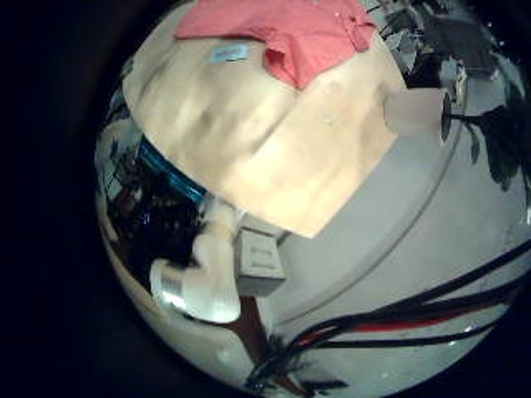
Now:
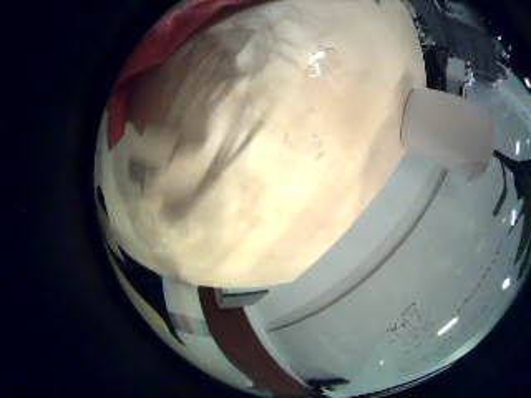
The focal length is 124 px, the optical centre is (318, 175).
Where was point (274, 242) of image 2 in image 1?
[307, 174]
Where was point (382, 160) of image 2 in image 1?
[373, 136]
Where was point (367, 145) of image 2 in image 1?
[358, 124]
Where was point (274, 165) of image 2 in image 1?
[313, 125]
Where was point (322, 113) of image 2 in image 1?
[332, 106]
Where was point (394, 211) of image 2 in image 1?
[403, 199]
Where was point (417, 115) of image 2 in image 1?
[391, 106]
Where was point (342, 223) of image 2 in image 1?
[350, 180]
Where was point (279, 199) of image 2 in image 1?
[313, 143]
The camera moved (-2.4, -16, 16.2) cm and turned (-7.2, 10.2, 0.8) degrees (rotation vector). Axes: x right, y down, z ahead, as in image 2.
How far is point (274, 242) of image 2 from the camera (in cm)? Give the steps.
Match in image 1: (307, 174)
Lens distortion: too large to triangulate
Estimated depth ≈ 18.7 cm
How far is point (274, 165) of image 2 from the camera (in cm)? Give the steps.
Match in image 1: (313, 125)
Lens distortion: small
With the camera's turn undone = (313, 125) rotated by (7.2, -10.2, -0.8) degrees = (289, 104)
Shift in y = 104 − 165 = -61 px
Pixels from centre = 104 − 175 = -71 px
Depth = (focal length × move down − pixels from centre × move ahead) ÷ shift = (124 × (-16) − (-71) × 16.2) ÷ (-61) = (-1984 − (-1150.2)) ÷ (-61) = -833.8 ÷ (-61) = 13.7 cm
